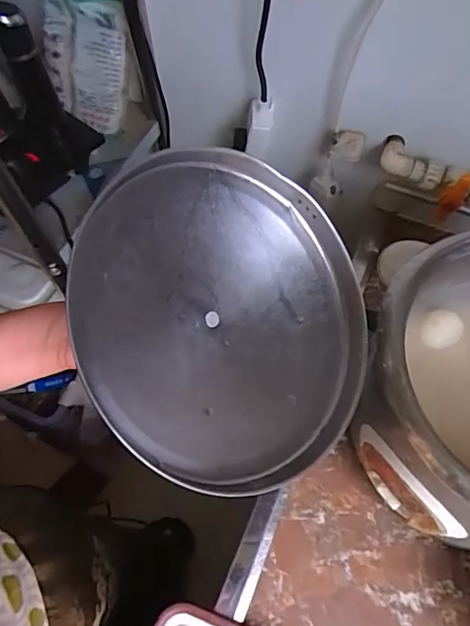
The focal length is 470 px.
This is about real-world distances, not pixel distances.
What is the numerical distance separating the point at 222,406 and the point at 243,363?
0.133 feet

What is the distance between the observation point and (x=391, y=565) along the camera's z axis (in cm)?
52.6

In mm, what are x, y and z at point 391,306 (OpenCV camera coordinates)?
(148, -6, 451)

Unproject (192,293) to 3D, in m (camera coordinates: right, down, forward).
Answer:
(-0.033, -0.015, 0.366)

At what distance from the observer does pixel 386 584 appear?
518 mm

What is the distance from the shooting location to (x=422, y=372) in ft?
1.67

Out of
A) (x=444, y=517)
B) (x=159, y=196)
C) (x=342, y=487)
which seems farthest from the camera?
(x=342, y=487)

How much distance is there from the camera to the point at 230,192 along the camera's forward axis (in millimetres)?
381

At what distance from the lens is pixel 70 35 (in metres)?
0.66

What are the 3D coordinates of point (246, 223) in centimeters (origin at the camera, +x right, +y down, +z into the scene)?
(1.0, -7.5, 39.5)

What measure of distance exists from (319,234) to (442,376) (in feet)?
0.72

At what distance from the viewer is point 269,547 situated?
0.53 m

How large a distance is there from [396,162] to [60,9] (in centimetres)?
51.0

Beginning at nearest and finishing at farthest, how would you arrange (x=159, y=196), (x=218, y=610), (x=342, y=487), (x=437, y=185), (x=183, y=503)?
(x=159, y=196), (x=218, y=610), (x=342, y=487), (x=437, y=185), (x=183, y=503)

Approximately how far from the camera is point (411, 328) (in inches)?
20.43

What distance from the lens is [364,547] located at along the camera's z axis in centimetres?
53.1

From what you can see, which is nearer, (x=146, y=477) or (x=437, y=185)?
(x=437, y=185)

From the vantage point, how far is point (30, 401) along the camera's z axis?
1130 mm

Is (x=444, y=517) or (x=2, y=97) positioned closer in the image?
(x=444, y=517)

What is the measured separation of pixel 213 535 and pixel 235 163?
3.535 ft

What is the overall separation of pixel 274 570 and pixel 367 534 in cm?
10.9

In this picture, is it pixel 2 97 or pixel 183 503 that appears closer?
pixel 2 97

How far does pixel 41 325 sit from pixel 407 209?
579mm
